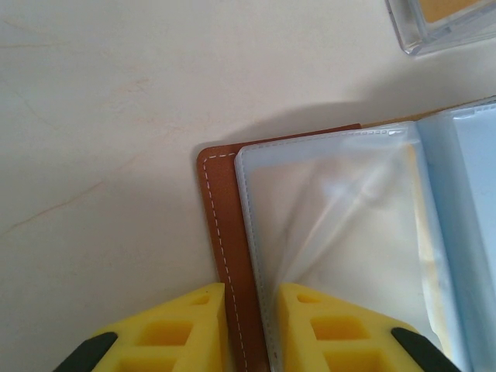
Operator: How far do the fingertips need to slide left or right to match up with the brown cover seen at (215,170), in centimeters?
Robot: left by 1.2
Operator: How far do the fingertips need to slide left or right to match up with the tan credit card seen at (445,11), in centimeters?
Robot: right by 8.1
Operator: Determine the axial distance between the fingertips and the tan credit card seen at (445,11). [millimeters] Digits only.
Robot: 78
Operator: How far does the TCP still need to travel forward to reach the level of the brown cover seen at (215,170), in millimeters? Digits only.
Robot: 18
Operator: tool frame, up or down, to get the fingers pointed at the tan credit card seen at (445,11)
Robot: up
